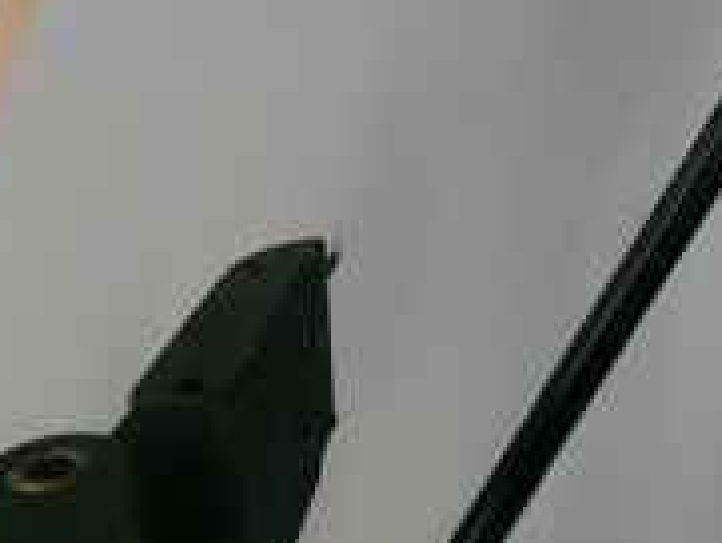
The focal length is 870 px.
viewer distance to the surface at (341, 353): 25.2 centimetres
the surface at (416, 45) depth value: 27.9 centimetres
the surface at (700, 105) to the surface at (249, 277) depth separation: 11.7 centimetres
the surface at (357, 33) distance from the surface at (361, 1): 1.3 centimetres
the surface at (361, 1) or the surface at (432, 289) nearer camera: the surface at (432, 289)
line length the surface at (700, 105) to the surface at (432, 289): 8.7 centimetres
depth to the surface at (357, 33): 29.7 centimetres
